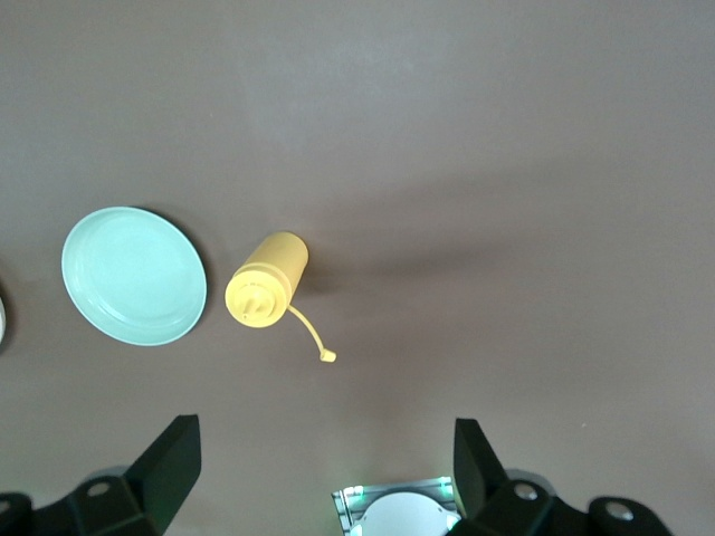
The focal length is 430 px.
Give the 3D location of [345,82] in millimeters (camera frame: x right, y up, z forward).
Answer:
(-17, 223, 512)

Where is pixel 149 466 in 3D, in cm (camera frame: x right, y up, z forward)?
(-5.7, -5.3, 11.6)

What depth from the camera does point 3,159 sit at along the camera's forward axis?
1.841ft

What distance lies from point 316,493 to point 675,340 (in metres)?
0.598

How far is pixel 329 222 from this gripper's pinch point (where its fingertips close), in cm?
42.4

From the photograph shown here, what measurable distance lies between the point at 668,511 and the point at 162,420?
2.743 ft

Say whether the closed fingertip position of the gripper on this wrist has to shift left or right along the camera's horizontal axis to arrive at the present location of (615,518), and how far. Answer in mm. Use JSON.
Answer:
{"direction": "right", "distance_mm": 66}

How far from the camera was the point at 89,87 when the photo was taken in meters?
0.528

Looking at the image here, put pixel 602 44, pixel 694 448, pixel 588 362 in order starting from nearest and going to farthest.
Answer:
1. pixel 602 44
2. pixel 588 362
3. pixel 694 448

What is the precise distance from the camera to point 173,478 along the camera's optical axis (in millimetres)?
128

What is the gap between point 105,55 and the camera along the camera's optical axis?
0.514 metres

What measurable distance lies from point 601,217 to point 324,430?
0.503 meters

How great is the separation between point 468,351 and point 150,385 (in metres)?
0.488

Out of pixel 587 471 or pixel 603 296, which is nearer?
pixel 603 296

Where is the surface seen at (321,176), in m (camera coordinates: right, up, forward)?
(-0.050, 0.118, 0.550)

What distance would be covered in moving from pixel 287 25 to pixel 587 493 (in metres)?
0.814

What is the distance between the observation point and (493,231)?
56.3 centimetres

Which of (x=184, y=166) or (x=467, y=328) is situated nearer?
(x=184, y=166)

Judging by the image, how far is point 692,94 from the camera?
1.636 feet

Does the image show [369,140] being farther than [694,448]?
No

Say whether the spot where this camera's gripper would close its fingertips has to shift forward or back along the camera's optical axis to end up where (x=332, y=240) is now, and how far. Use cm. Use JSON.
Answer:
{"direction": "forward", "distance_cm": 41.3}

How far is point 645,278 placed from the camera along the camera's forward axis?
0.574m

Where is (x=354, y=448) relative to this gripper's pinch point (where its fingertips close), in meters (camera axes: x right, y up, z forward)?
(0.002, -0.226, 0.525)

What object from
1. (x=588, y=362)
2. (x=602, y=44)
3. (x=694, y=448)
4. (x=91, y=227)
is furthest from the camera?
(x=694, y=448)

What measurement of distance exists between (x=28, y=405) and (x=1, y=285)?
0.687 ft

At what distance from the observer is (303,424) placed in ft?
2.223

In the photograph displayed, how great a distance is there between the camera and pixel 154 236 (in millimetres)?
578
